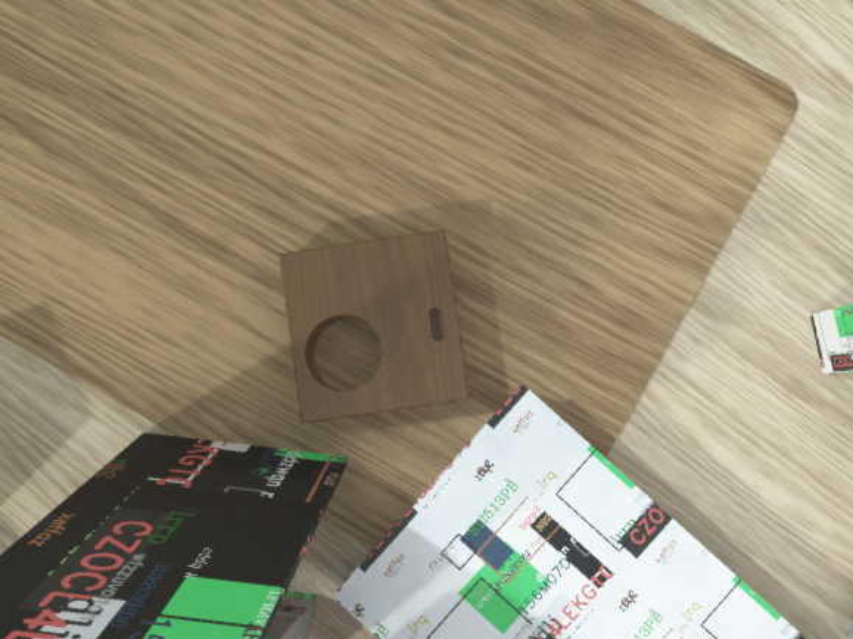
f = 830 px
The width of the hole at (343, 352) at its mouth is 3 centimetres.
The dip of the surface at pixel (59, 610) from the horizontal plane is 71°.
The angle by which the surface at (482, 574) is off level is 0°.
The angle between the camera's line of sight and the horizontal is 83°.
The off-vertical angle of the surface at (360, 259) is 90°.
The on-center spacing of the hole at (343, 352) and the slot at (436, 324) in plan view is 4 centimetres.
